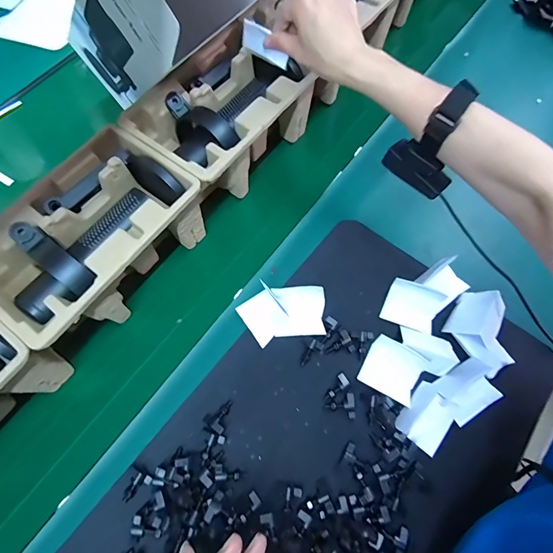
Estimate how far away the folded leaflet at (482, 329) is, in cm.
39.3
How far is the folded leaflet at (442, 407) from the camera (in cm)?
37.2
